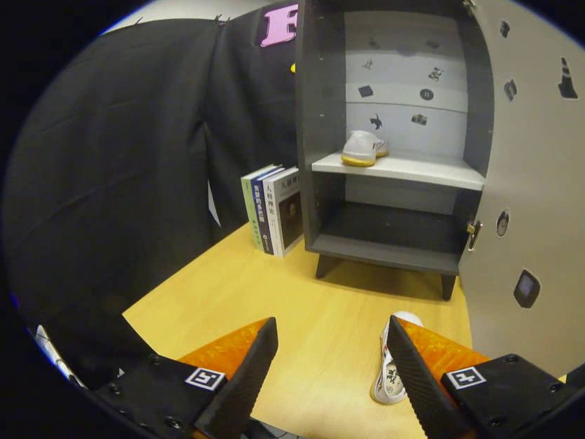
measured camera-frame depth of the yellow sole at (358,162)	37.2 cm
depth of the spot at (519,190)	17.2 cm
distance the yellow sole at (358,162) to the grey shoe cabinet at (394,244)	22.5 cm
